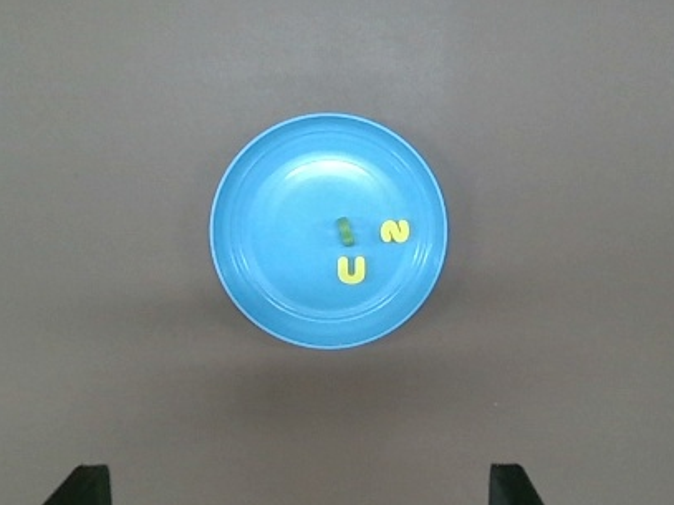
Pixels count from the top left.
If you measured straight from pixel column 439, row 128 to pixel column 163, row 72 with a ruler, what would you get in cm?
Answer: roughly 23.8 cm
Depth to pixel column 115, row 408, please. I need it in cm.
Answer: roughly 57.5 cm
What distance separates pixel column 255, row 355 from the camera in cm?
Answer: roughly 57.0 cm
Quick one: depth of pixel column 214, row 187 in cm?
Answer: roughly 54.9 cm
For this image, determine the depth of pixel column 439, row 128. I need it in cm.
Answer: roughly 54.4 cm
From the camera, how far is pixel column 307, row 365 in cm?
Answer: roughly 57.2 cm
